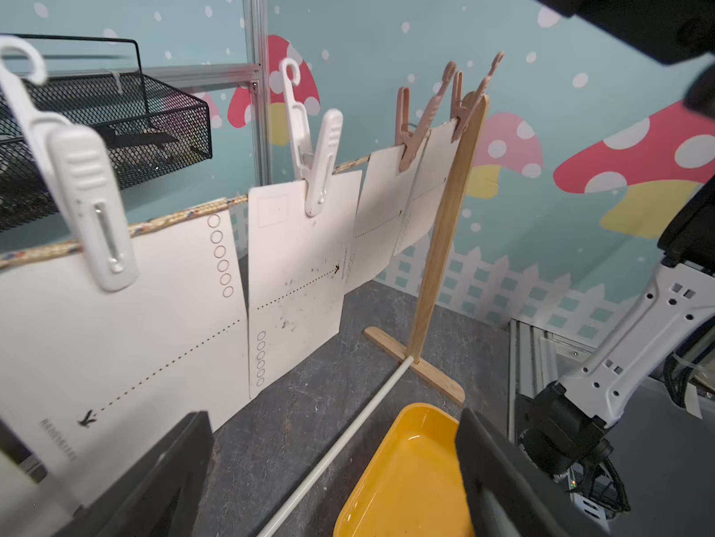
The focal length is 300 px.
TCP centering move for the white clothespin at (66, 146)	0.074 m to the left; 0.077 m up
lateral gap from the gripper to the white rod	0.058 m to the left
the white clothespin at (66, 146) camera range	0.083 m
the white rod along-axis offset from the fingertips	0.149 m
